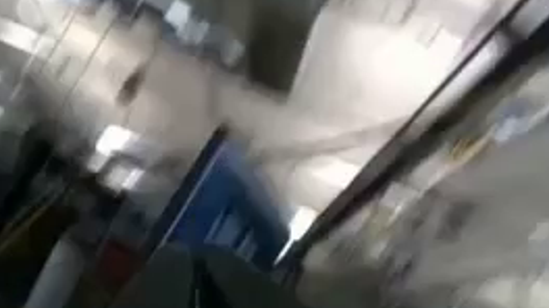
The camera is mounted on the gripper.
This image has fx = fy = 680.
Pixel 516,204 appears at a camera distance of 453 cm.
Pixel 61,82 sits 478 cm from the camera.
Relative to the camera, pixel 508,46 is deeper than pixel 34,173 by 98 cm.
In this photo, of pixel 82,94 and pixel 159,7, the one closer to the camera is pixel 159,7.
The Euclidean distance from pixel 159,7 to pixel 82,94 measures 151 cm.
